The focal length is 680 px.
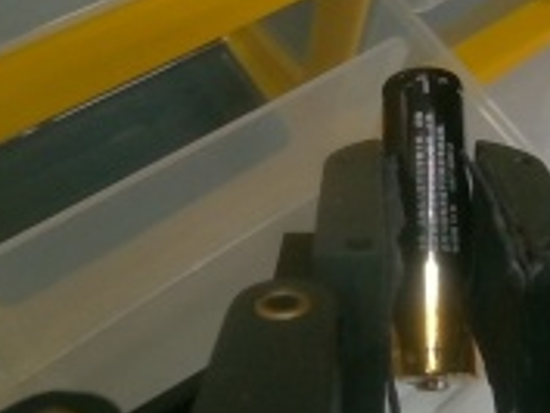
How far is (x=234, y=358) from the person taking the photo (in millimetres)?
66

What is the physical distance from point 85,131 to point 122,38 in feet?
0.404

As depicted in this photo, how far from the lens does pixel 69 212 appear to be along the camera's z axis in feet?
0.432

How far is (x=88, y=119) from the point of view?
24.4 cm

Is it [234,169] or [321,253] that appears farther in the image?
[234,169]

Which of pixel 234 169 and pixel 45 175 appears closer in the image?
pixel 234 169

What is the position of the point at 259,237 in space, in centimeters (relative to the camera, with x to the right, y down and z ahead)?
(-0.4, 1.0, 23.6)

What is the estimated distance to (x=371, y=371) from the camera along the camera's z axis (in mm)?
76

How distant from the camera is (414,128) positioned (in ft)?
0.343

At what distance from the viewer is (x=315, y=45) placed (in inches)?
7.79

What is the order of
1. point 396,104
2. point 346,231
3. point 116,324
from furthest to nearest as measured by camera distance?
point 116,324, point 396,104, point 346,231

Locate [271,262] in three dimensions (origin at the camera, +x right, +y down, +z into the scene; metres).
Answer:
(0.000, 0.019, 0.233)

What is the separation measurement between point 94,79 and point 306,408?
8.7 cm

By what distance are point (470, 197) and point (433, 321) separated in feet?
0.063

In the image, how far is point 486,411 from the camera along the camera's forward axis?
0.217 metres

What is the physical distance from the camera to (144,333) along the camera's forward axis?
0.724 feet

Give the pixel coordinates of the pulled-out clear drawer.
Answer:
(172, 206)

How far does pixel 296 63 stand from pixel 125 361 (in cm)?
10.7
